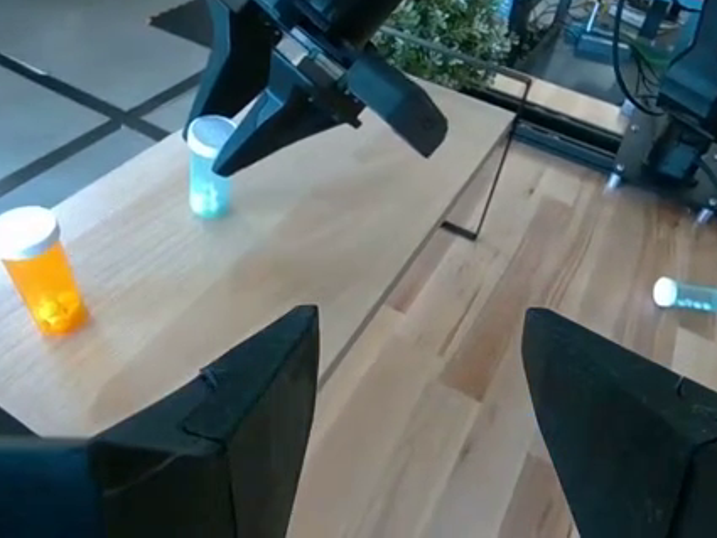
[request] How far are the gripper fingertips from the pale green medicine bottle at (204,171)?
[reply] 9.5 inches
